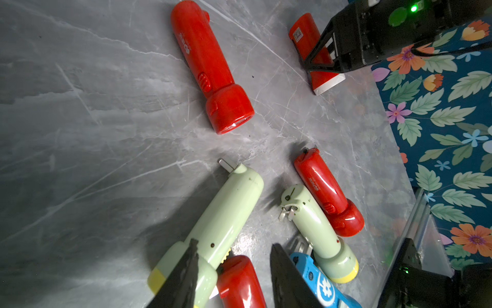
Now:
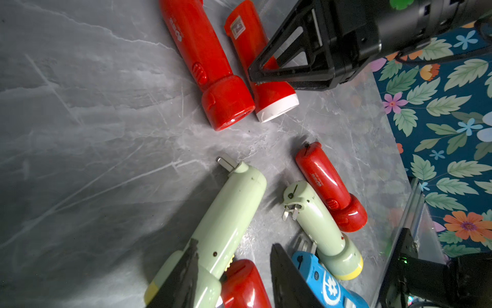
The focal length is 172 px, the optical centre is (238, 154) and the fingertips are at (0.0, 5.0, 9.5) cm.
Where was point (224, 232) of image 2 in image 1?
[221, 227]
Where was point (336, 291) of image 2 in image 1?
[330, 293]
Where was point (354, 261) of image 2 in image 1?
[349, 265]
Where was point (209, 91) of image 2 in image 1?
[213, 98]
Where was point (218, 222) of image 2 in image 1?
[216, 217]
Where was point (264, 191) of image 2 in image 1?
[261, 191]
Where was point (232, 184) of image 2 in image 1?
[231, 183]
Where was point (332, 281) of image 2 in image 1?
[327, 283]
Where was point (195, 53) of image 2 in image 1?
[201, 64]
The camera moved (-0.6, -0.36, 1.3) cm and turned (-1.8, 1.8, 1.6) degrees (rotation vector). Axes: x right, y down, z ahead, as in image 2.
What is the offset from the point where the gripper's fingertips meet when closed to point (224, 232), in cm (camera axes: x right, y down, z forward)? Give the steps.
In image 1: (221, 227)
Lens distortion: small
Without the rotation = (221, 227) rotated by (1.8, -1.8, -1.6) degrees = (218, 221)
Shift in y = 221 - 232 = -11 px
Pixels from centre = 221 - 154 = 67 px
Depth = (focal length * move down - pixels from centre * move ahead) / shift = (172 * (-0.36) - 67 * 1.3) / (-11) = (-61.92 - 87.1) / (-11) = -149.02 / (-11) = 13.5 cm
Right of the camera ~ -1.1 cm
Down from the camera ~ 5.7 cm
From the fingertips = (right, down, depth) - fingertips = (-1.1, 5.7, 13.5) - (0.0, 5.0, 9.5) = (-1.1, 0.7, 4.0) cm
Would the fingertips close on that exact spot? no
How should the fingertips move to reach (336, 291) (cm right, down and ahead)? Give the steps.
In image 1: (330, 293)
Lens distortion: small
Without the rotation = (330, 293) rotated by (1.8, -1.8, -1.6) degrees = (325, 280)
Shift in x = 325 - 336 = -11 px
Pixels from centre = 325 - 238 = 87 px
Depth = (focal length * move right - pixels from centre * move ahead) / shift = (172 * (-0.6) - 87 * 1.3) / (-11) = (-103.2 - 113.1) / (-11) = -216.3 / (-11) = 19.7 cm
Right of the camera ~ 11.4 cm
Down from the camera ~ 14.7 cm
From the fingertips = (right, down, depth) - fingertips = (11.4, 14.7, 19.7) - (0.0, 5.0, 9.5) = (11.4, 9.7, 10.2) cm
Would the fingertips close on that exact spot? no
